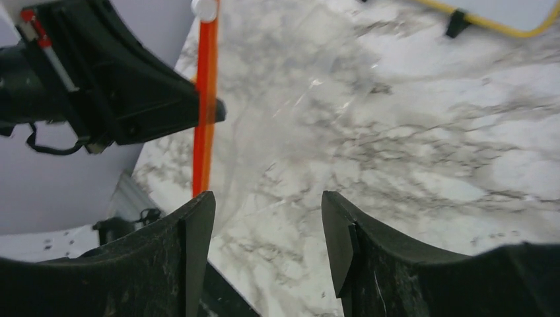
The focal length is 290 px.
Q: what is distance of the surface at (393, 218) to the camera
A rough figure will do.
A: 35 centimeters
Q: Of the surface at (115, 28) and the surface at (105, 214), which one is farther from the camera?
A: the surface at (105, 214)
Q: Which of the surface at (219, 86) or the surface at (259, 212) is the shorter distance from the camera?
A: the surface at (259, 212)
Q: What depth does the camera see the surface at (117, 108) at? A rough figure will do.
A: 21 centimeters
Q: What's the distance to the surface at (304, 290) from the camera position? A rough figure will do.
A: 40 centimeters
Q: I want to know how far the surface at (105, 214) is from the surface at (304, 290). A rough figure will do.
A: 64 centimeters
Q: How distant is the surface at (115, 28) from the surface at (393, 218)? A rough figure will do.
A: 34 centimeters
